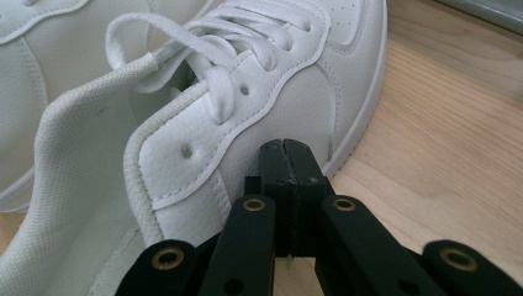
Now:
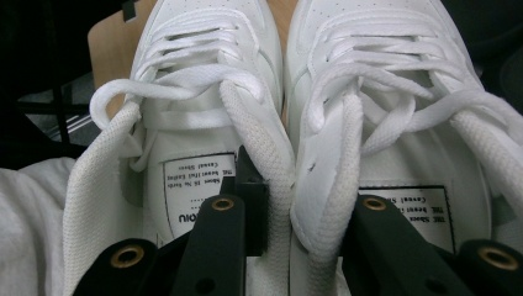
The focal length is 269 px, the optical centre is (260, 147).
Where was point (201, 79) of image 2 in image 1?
out of view
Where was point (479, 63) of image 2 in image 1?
out of view
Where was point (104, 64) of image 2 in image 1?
out of view
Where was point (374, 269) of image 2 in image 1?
on the gripper
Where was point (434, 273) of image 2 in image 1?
on the gripper
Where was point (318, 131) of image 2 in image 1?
moved
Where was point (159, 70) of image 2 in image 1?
out of view
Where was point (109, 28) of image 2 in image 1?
out of view
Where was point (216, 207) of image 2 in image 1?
on the gripper
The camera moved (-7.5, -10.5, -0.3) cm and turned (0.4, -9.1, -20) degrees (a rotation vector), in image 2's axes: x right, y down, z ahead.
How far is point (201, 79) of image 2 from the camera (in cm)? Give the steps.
Same point in image 1: out of view, so can't triangulate
Depth by eye ≈ 11.5 cm
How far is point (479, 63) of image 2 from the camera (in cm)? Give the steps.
Same point in image 1: out of view, so can't triangulate
Depth by eye ≈ 21.3 cm
